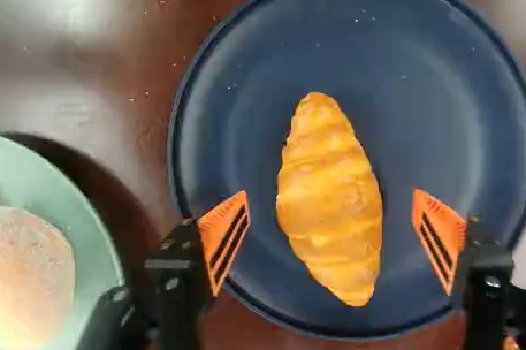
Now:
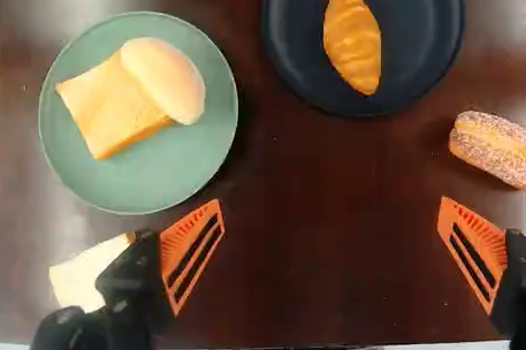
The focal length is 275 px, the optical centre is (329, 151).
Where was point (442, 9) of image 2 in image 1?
[499, 146]
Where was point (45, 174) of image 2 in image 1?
out of view
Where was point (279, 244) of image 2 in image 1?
out of view
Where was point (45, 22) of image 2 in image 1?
out of view
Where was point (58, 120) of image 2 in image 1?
out of view
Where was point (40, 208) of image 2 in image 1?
out of view
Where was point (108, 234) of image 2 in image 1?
out of view
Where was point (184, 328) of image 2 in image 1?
out of view
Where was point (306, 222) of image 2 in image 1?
out of view
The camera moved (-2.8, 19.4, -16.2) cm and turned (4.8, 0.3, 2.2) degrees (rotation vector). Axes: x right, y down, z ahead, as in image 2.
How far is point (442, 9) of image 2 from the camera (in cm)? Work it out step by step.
In image 1: (499, 146)
Lens distortion: small
Without the rotation = (499, 146) rotated by (-4.8, -0.3, -2.2) degrees = (497, 163)
Disparity in y = 163 - 9 = 154 px
Pixels from centre = 163 - 151 = 12 px
Depth = (focal length * move down - pixels from centre * move ahead) / disparity = (275 * 19.4 - 12 * (-16.2)) / 154 = (5335 - (-194.4)) / 154 = 5529.4 / 154 = 35.9 cm
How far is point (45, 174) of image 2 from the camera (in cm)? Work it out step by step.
In image 1: out of view, so can't triangulate
Depth ~ 35.8 cm
